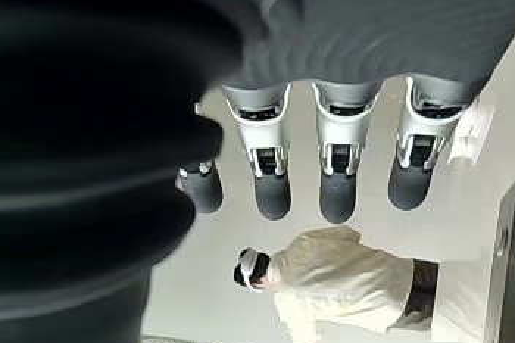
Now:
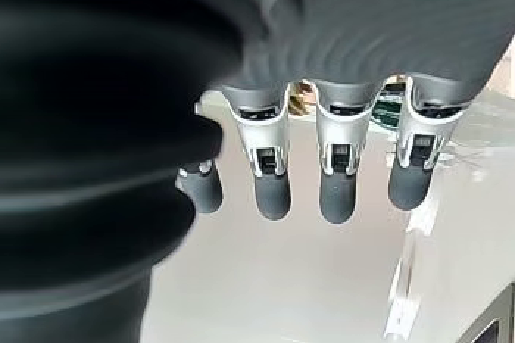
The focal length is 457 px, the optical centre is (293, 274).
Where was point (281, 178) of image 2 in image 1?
on the gripper
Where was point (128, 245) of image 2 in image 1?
on the gripper
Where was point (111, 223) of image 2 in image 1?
on the gripper
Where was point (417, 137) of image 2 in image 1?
on the gripper
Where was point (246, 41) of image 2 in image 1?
on the gripper
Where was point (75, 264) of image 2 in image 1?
on the gripper
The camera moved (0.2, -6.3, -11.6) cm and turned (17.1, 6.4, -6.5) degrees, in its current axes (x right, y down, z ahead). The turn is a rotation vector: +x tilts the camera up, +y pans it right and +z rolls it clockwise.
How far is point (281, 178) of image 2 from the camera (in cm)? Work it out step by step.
In image 1: it moves with the camera, so can't triangulate
Depth by eye ≈ 19.5 cm
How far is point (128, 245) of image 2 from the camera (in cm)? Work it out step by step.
In image 1: it moves with the camera, so can't triangulate
Depth by eye ≈ 5.3 cm
